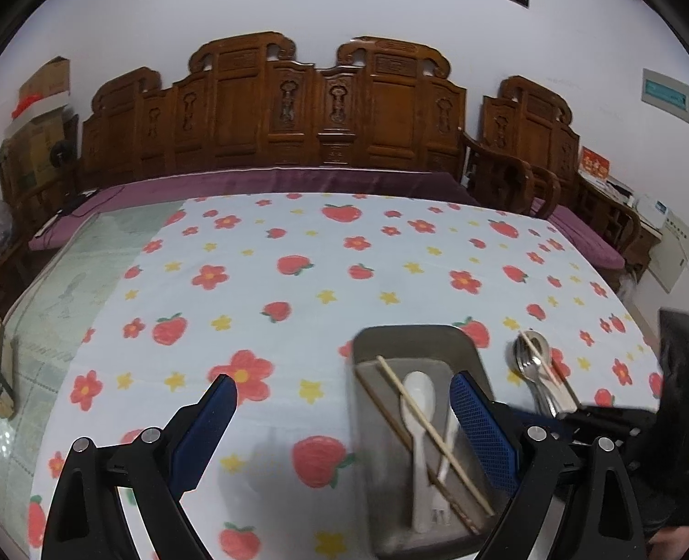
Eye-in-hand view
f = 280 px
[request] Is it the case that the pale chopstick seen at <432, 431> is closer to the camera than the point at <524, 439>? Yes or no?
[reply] No.
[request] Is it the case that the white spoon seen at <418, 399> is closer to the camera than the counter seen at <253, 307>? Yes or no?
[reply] Yes.
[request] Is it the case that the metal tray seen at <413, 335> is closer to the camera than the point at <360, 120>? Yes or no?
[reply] Yes.
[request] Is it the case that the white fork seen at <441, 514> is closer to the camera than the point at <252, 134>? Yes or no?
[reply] Yes.
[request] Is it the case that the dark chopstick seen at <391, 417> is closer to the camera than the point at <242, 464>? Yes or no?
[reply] No.
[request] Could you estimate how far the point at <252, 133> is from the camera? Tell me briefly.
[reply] The point at <252, 133> appears at a camera distance of 110.5 centimetres.
